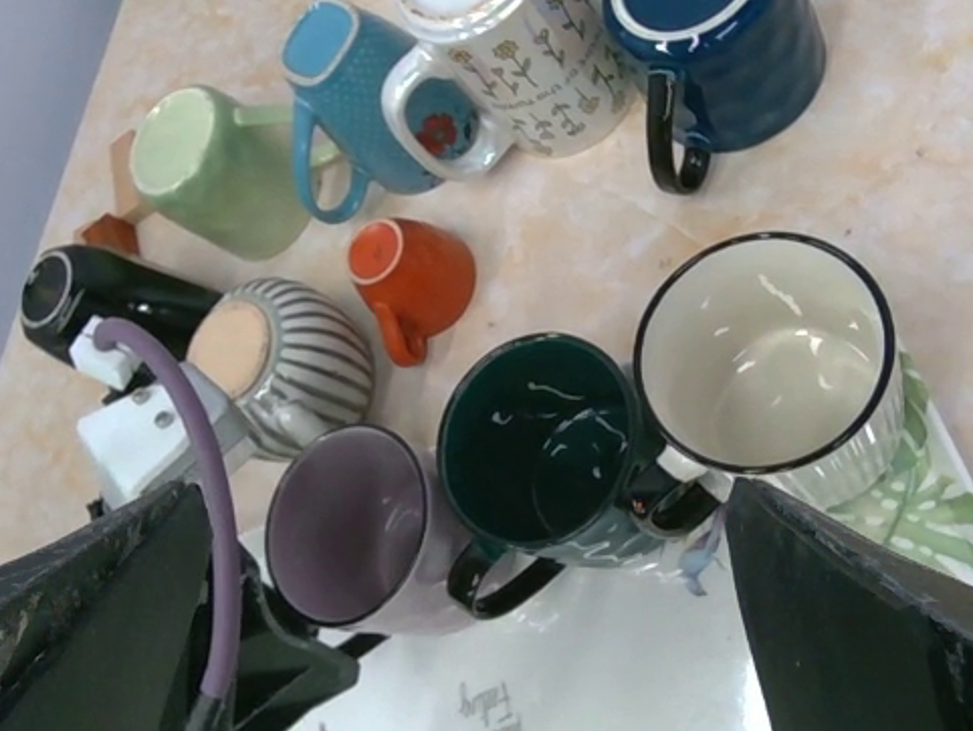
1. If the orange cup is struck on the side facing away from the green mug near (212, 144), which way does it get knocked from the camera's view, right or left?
left
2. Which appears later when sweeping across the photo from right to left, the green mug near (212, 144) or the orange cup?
the green mug
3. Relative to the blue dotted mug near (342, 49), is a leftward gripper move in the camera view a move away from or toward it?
toward
